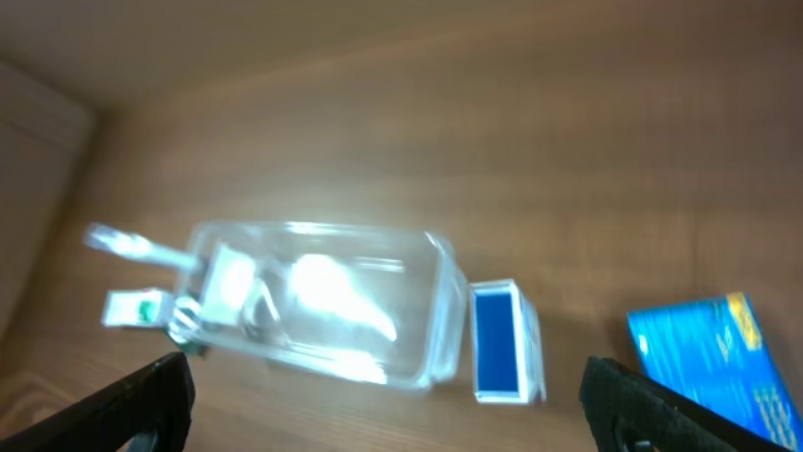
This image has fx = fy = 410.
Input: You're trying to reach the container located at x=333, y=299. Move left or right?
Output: Left.
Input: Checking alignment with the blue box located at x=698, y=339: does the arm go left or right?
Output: Right.
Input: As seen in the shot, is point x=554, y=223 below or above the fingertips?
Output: Above.
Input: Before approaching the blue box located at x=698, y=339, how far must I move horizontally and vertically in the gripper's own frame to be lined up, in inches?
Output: Right: 8.9 inches / down: 5.3 inches.
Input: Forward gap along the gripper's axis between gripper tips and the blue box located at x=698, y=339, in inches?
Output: About 6.7 inches.
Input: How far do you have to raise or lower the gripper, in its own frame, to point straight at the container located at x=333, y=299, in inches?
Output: Down: 8.4 inches.
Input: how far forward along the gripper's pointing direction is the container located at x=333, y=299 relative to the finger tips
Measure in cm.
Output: About 33.5 centimetres.
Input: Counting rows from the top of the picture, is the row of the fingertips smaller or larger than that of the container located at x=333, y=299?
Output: Larger.
